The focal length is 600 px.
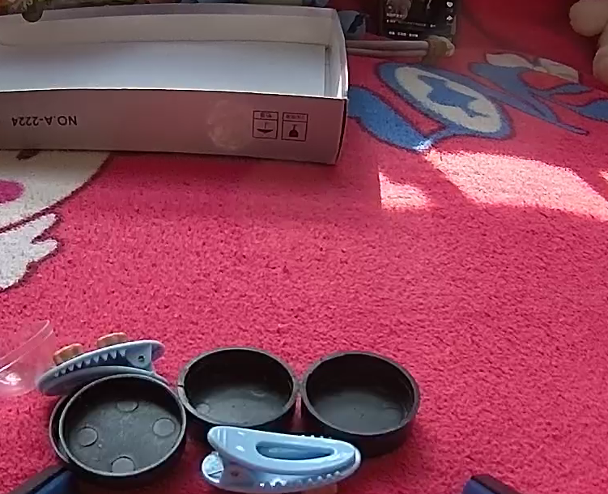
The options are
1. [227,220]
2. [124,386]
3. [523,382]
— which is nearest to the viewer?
[124,386]

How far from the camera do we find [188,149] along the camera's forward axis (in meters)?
0.30

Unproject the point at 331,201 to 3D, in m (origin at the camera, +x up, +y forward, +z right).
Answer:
(0.021, 0.272, 0.012)

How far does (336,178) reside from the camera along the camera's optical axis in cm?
29.1

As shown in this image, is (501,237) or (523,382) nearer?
(523,382)

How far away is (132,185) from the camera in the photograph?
27.2 cm

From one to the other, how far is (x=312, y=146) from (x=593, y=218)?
0.14 meters

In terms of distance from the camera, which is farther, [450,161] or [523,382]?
[450,161]

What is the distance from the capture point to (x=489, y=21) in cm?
55.3

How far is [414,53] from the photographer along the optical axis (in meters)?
0.47

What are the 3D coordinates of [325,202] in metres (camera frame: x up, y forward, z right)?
(0.020, 0.270, 0.010)

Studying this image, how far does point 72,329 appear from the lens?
193 millimetres

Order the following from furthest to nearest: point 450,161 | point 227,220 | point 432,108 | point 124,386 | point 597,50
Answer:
point 597,50
point 432,108
point 450,161
point 227,220
point 124,386

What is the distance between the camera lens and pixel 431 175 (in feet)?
0.98

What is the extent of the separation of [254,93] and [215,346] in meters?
0.14

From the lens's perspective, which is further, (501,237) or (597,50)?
(597,50)

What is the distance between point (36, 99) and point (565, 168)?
0.29 metres

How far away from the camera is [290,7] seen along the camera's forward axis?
0.47 m

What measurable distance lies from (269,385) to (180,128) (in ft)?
0.53

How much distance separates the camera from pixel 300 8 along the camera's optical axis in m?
0.47

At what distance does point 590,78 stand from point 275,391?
1.521 feet

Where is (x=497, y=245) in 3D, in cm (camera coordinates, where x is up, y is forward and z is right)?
(0.2, 24.9, 8.2)

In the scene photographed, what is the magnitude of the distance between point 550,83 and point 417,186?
256mm
